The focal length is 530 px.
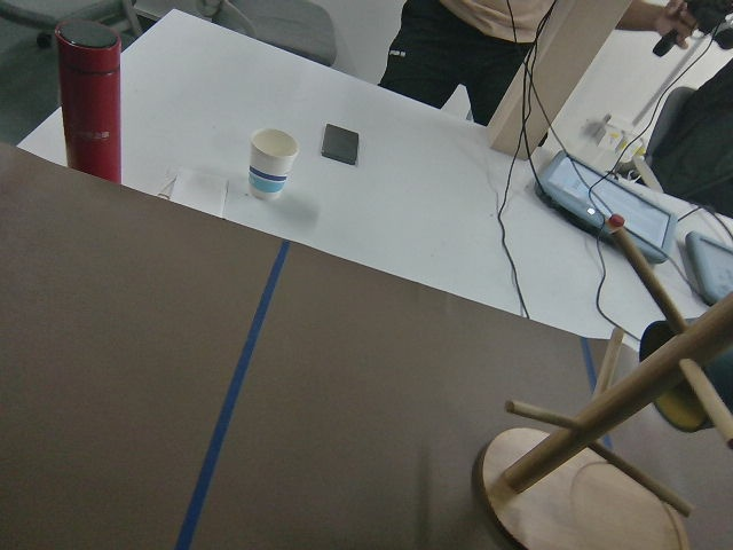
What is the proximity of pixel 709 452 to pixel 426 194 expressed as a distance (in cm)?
58.5

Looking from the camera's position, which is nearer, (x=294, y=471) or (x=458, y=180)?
(x=294, y=471)

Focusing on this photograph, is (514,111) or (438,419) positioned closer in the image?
(438,419)

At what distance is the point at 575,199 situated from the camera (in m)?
1.098

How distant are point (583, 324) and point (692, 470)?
31.4cm

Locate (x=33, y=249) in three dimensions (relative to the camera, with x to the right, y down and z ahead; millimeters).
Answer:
(-325, -28, 518)

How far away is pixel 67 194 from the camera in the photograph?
576mm

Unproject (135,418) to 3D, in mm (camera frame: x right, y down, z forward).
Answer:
(-192, 117, 443)

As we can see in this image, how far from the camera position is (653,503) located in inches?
21.37

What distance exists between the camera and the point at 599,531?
50.2 cm

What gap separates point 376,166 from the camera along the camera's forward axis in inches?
38.83

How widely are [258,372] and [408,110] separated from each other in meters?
0.837

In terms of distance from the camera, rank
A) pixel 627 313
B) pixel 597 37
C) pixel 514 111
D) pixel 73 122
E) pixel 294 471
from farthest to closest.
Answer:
pixel 514 111 → pixel 597 37 → pixel 627 313 → pixel 73 122 → pixel 294 471

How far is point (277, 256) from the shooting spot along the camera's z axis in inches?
24.26

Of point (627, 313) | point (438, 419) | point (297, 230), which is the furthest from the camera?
point (627, 313)

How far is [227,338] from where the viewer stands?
0.521 m

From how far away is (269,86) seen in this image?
1054mm

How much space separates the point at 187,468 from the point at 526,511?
1.002 feet

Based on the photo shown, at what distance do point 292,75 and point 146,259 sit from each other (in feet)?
2.293

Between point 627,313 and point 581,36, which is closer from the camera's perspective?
point 627,313

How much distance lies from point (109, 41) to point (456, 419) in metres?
0.544

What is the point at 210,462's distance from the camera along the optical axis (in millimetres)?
439

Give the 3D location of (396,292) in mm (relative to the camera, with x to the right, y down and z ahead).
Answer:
(36, 18, 639)
